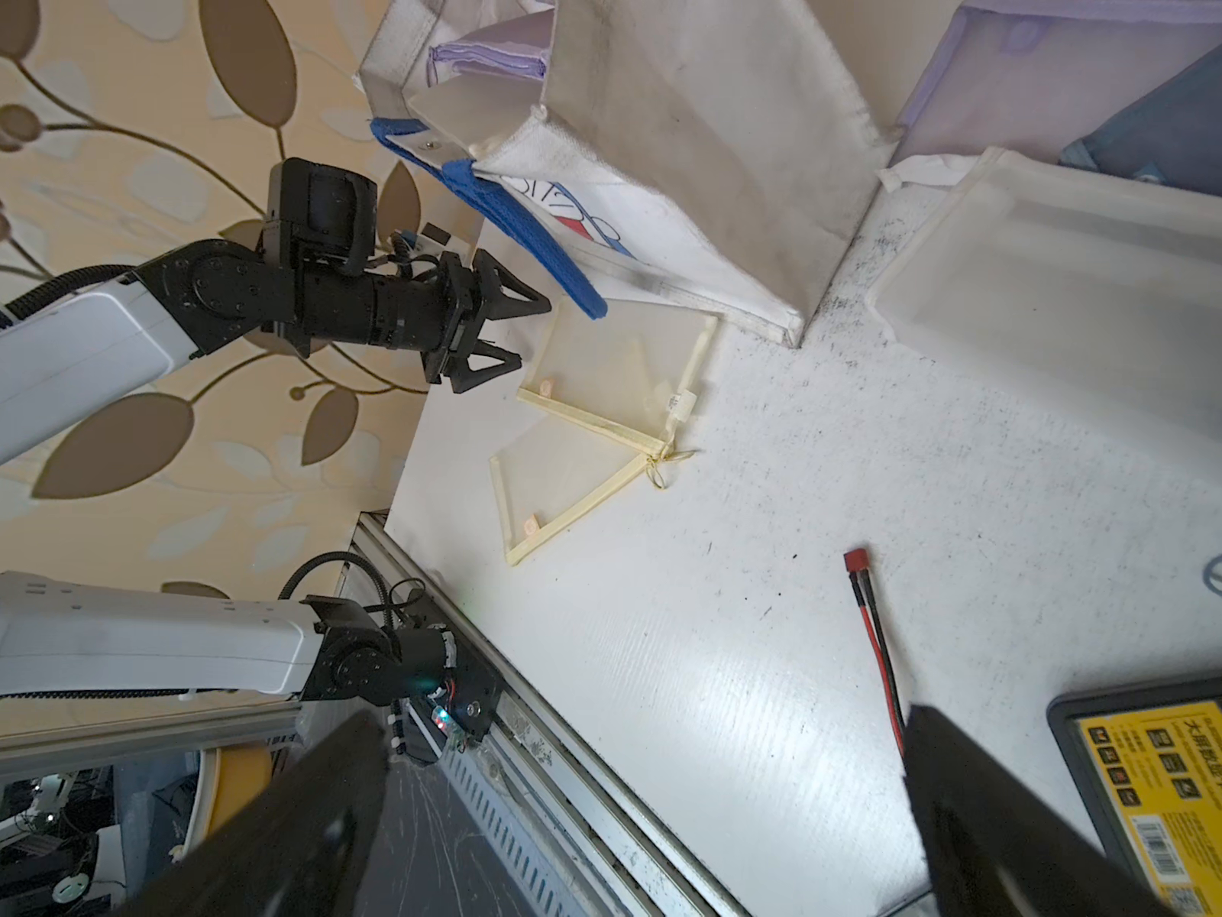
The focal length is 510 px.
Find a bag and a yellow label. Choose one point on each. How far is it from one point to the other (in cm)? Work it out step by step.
Bag: pixel (675, 170), depth ≈ 26.2 cm
Yellow label: pixel (1204, 810), depth ≈ 19.9 cm
Difference across the image ≈ 33.1 cm
Depth difference = 26.2 − 19.9 = 6.3 cm
Total distance = √(difference across the image² + depth difference²) = √(33.1² + 6.3²) = 33.7 cm
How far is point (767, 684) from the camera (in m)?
0.339
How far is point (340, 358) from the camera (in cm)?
73.1
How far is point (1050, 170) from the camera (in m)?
0.277
